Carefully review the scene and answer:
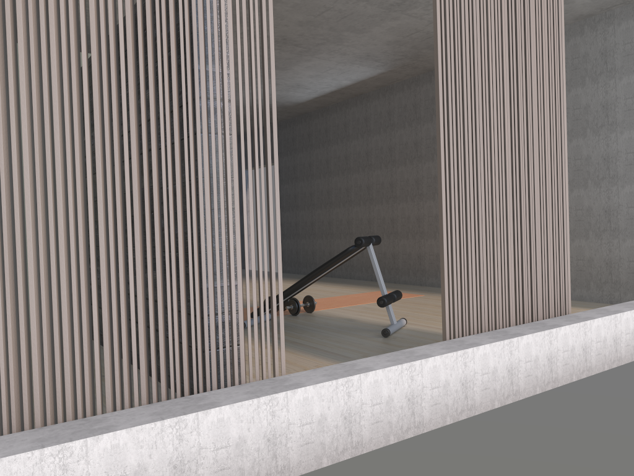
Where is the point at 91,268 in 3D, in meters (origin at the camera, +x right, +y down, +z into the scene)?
(-0.72, 0.10, 1.76)

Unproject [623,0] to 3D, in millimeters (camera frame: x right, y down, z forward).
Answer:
(2755, -2127, 4930)

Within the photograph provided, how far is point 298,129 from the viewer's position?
9575 millimetres

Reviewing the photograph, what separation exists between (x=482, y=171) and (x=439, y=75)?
55cm

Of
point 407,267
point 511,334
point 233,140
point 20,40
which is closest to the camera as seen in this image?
point 20,40

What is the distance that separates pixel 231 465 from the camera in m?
1.81

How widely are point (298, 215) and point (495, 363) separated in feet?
23.8

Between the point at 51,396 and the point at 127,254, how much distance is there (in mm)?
1852

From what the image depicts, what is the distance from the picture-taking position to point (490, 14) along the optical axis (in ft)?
9.58

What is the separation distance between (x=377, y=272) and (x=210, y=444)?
2674mm

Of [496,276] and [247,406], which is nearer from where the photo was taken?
[247,406]

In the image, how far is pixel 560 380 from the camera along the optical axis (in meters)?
2.90

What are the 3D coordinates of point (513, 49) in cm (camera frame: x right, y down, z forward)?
(108, -104, 302)

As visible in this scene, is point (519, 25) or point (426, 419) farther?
point (519, 25)

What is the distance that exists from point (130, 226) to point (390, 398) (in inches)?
47.6

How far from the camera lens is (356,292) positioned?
6.80 m

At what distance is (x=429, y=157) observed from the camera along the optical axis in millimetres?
7075

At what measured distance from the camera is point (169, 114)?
1.91 meters

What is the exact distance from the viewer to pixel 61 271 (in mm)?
1708

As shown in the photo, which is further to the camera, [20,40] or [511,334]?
[511,334]

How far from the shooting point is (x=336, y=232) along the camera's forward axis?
28.8 ft

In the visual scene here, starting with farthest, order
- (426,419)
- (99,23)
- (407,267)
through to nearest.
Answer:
(407,267) > (426,419) > (99,23)

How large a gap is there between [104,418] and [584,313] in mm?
2772
